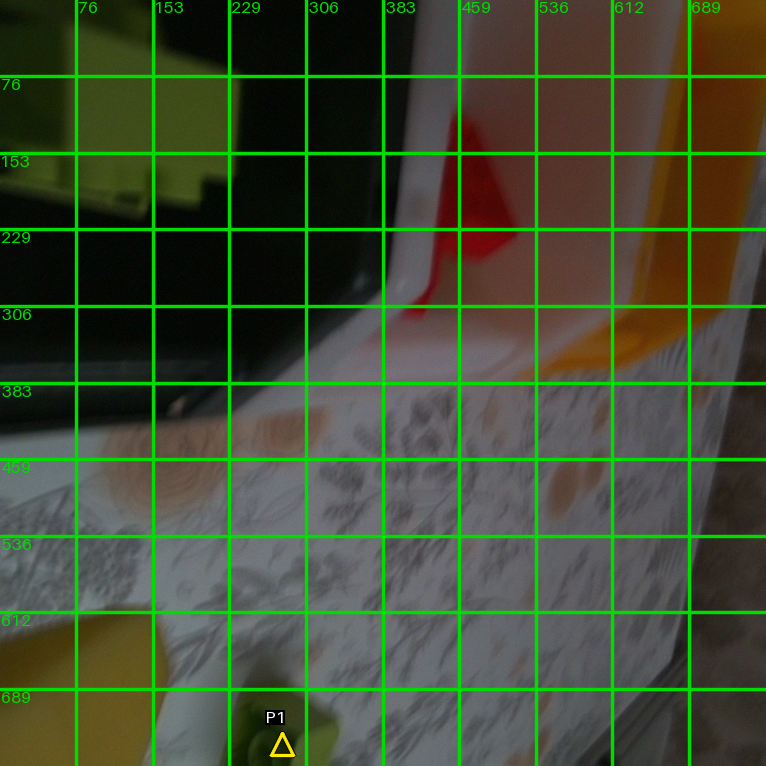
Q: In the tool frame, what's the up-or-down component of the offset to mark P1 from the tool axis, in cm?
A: Down 13.7 centimeters.
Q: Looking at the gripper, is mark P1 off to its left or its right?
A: Left.
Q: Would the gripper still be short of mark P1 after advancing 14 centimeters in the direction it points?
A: No.
